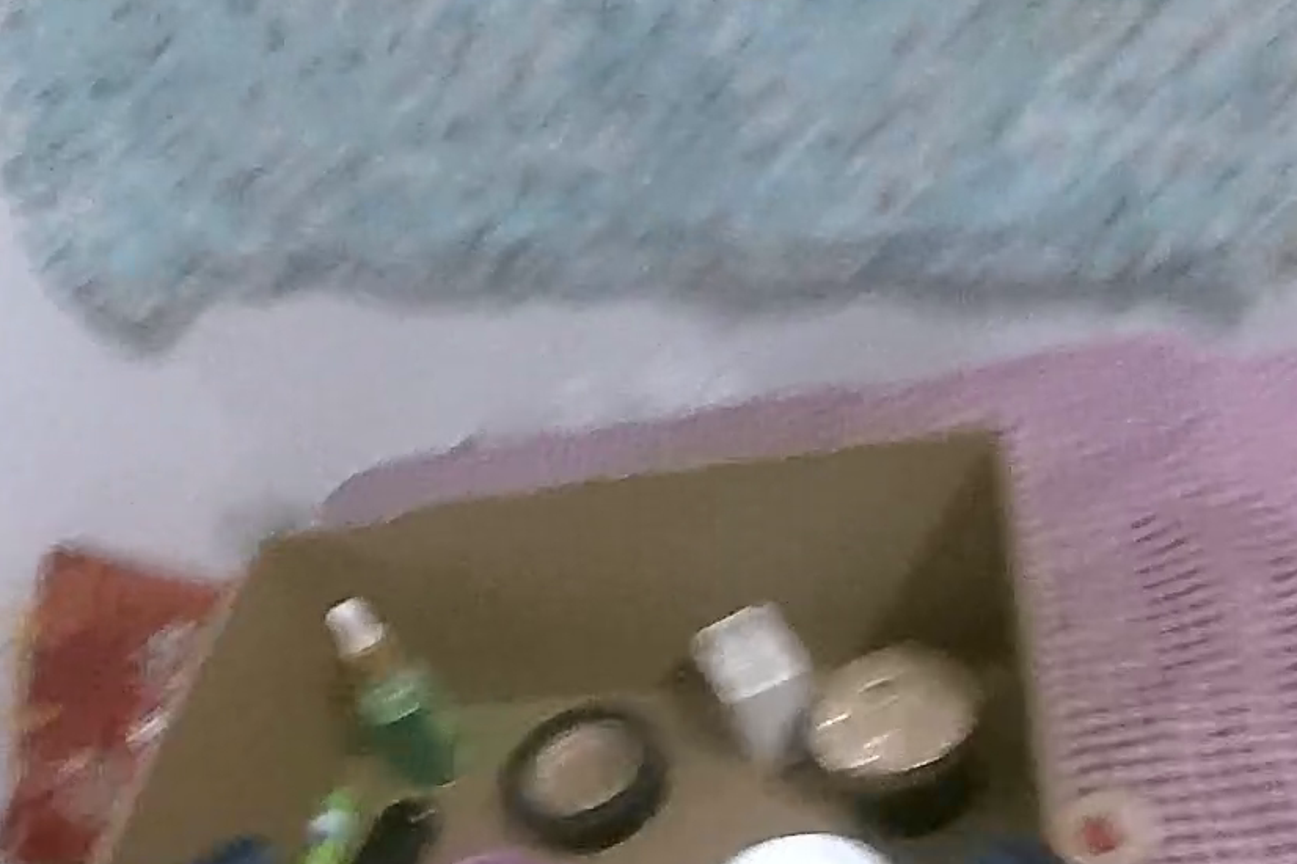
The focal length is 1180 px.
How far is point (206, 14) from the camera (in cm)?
88.8
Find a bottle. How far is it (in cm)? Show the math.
Position in the image: (398, 701)
Opposite edges: (364, 600), (425, 785)
Apparent span = √((425 - 364)² + (785 - 600)²) = 195 px
Real span ≈ 7.4 cm
Distance from the camera = focal length × real span / apparent span = 1180 × 7.4 / 195 = 44.8 cm
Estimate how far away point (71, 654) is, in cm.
85.4
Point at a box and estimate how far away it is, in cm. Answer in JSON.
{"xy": [537, 600], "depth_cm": 41.9}
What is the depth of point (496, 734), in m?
0.455
